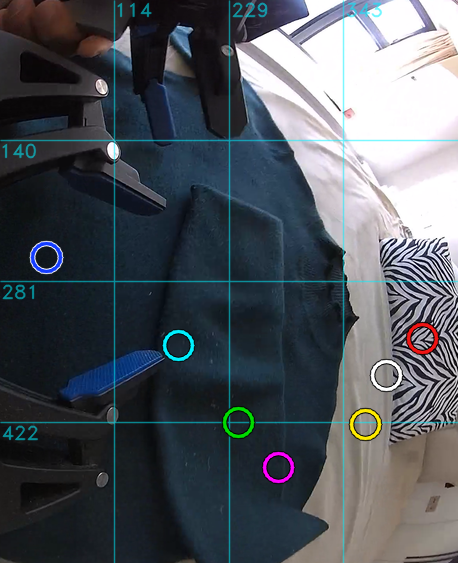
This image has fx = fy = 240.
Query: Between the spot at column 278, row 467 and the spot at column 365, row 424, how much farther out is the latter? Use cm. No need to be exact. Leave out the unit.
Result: 11
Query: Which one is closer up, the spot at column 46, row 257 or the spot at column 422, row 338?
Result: spot at column 46, row 257
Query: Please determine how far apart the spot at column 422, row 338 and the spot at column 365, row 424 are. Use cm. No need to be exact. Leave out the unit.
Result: 30
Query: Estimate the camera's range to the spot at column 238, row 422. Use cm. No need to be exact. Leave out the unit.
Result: 15
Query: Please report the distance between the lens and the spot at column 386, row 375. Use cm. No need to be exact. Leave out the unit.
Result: 36
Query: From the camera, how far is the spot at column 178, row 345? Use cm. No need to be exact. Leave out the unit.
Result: 14
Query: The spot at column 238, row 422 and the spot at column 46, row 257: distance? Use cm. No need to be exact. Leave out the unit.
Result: 17
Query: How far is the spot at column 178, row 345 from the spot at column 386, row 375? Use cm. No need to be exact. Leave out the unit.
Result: 41
